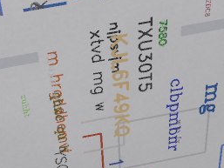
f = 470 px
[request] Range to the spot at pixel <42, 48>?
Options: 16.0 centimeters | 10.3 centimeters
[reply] 10.3 centimeters
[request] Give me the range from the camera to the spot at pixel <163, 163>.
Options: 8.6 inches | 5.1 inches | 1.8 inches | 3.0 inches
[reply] 5.1 inches
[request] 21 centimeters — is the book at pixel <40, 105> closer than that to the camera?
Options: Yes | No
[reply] Yes
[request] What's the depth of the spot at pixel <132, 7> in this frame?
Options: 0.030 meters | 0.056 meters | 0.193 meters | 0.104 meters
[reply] 0.104 meters
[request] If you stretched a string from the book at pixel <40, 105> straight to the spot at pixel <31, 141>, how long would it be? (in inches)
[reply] 0.4 inches
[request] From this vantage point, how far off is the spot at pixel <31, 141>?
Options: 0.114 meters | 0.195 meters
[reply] 0.114 meters
